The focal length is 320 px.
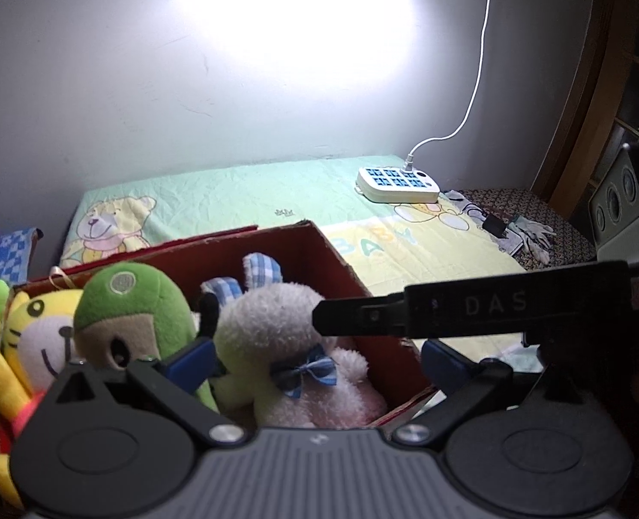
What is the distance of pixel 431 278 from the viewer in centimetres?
45.9

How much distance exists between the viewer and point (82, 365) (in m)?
0.07

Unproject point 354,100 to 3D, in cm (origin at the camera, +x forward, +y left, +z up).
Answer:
(66.2, -7.8, 36.2)

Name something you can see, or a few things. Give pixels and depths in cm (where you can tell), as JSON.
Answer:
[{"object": "white bunny", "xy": [269, 320], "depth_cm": 17.5}, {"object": "green-hooded monkey", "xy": [136, 303], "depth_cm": 13.7}, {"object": "yellow tiger", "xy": [38, 333]}, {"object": "white power strip", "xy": [398, 183], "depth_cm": 61.2}, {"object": "red cardboard box", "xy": [338, 260], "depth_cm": 26.2}]

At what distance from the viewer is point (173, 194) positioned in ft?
1.75

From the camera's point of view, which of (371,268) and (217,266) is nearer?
(217,266)

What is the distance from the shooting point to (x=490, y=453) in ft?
0.15

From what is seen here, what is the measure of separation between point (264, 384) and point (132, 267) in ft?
0.33

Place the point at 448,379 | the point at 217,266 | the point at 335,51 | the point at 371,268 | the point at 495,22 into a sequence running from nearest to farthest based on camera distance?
the point at 448,379, the point at 217,266, the point at 371,268, the point at 335,51, the point at 495,22

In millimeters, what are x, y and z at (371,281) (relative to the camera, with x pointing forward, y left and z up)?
(436, -71, -30)

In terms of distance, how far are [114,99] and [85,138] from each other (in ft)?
0.30

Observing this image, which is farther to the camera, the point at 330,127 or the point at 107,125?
the point at 330,127

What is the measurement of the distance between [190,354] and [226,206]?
0.45 m

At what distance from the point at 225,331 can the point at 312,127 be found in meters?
0.59

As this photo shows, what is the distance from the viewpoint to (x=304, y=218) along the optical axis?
0.53 m

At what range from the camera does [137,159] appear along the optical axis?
21.08 inches

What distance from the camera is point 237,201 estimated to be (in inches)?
21.25

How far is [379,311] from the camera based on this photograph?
0.12 meters
